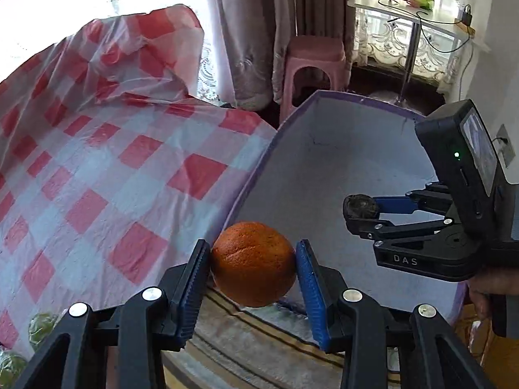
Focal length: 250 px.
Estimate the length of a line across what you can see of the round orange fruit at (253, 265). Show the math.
Physical span ≈ 4.2 cm
Edge pixels: (253, 221), (253, 308)
Apparent span = 308 − 221 = 87 px
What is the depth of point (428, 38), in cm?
118.1
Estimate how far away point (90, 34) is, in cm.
35.2
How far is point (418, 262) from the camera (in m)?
0.139
